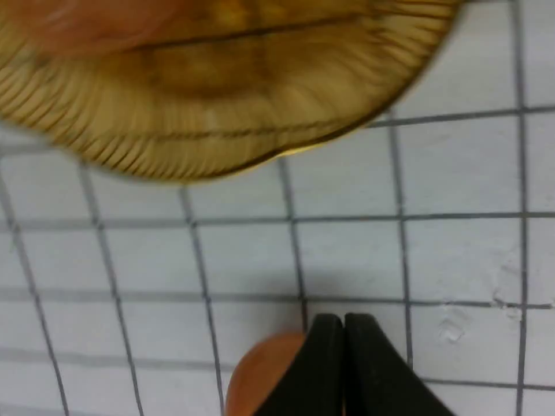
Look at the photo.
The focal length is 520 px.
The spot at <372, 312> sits 22.8 cm from the camera.
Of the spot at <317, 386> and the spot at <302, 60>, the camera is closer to the spot at <317, 386>.
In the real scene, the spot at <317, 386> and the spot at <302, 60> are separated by 13.4 cm, point to point.
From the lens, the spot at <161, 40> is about 20.9 cm away.
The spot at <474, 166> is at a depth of 19.3 cm.
